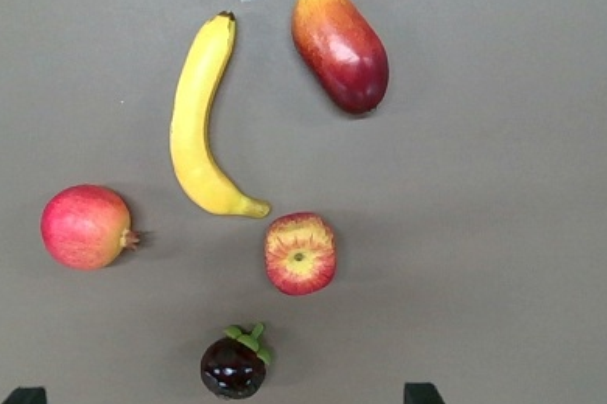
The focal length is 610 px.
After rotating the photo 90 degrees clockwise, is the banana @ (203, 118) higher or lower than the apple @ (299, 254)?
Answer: Higher
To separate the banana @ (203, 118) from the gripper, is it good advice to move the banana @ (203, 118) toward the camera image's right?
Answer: No
